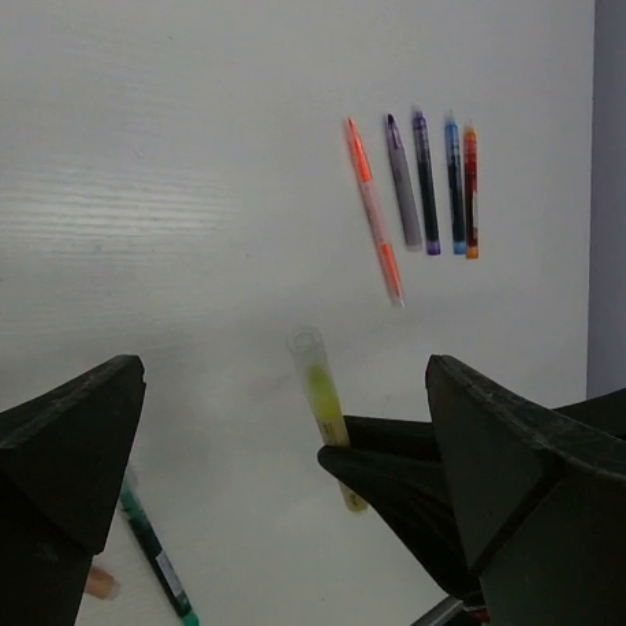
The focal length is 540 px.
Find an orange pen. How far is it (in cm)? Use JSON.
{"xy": [357, 151], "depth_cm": 37.4}
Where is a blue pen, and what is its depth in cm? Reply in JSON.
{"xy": [454, 157], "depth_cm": 45.2}
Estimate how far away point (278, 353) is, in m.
0.34
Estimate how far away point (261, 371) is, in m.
0.33
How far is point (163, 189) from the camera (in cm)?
28.2
